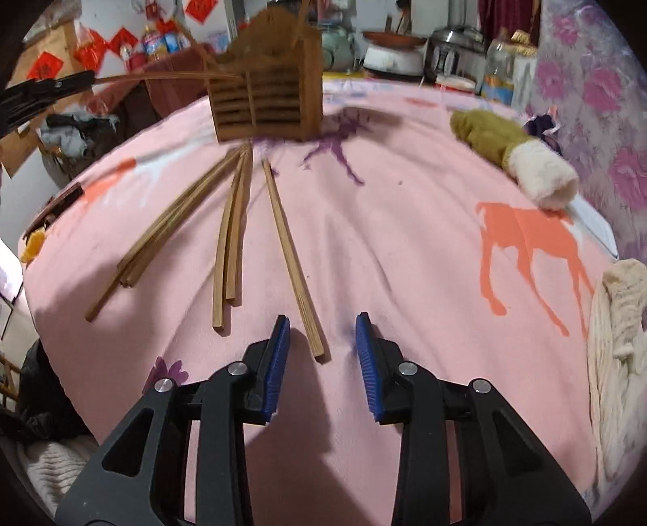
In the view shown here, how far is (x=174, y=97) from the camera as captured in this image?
131.4cm

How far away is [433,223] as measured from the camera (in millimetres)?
172

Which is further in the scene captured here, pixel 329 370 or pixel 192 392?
pixel 329 370

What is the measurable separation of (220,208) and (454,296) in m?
0.189

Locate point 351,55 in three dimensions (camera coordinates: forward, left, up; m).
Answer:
(0.716, -0.104, 0.779)

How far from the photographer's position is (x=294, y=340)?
0.120 metres

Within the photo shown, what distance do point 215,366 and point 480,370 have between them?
13.6cm

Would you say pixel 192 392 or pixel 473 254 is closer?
pixel 192 392

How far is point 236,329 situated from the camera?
123 mm

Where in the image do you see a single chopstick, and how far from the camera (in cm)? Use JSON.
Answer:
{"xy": [293, 259], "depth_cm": 15.5}

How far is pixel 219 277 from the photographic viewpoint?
0.474ft

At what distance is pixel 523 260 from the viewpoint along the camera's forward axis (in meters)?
0.145

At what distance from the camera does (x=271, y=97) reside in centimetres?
25.0

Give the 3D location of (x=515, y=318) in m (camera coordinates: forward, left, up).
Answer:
(0.118, -0.119, -0.037)

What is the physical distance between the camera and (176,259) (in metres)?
0.159

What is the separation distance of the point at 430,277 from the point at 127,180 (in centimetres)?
39.1

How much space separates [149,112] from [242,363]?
2.208 metres

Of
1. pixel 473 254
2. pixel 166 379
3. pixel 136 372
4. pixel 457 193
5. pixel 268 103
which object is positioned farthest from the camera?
pixel 268 103
